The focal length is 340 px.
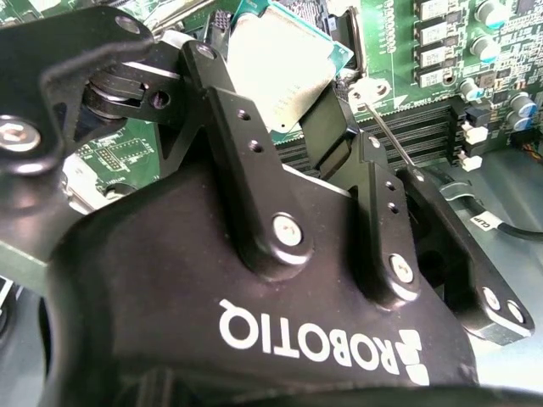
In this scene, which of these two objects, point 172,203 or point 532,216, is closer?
point 172,203

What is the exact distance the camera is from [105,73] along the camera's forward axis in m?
0.100

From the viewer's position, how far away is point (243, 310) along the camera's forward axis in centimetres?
6.2

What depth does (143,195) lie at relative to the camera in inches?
2.78

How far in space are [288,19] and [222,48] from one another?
0.028 meters

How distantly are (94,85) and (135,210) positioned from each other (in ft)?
0.197

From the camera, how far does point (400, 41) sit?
14.3 centimetres

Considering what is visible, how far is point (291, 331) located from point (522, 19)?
15.9 centimetres

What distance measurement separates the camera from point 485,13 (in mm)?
131

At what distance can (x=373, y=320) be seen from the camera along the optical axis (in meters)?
0.076

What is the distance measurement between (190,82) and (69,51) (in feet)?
0.112

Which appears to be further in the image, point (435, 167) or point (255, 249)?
point (435, 167)

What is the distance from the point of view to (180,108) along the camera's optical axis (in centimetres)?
11.9

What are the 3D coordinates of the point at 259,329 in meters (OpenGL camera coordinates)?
(-0.002, -0.023, -0.061)

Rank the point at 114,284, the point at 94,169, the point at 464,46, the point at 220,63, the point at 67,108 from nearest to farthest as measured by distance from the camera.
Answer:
1. the point at 114,284
2. the point at 67,108
3. the point at 220,63
4. the point at 464,46
5. the point at 94,169

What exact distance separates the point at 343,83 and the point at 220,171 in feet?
0.316

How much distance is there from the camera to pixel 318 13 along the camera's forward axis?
13.1 centimetres

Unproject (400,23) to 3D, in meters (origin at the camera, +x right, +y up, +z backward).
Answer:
(0.054, 0.074, -0.137)

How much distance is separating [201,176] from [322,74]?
0.090 meters

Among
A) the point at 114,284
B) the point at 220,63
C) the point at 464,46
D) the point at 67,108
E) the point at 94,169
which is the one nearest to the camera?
the point at 114,284

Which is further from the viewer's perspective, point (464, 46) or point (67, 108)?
point (464, 46)

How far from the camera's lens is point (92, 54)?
8.6 cm

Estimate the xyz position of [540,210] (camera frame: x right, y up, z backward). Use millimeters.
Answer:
(134, -4, -165)
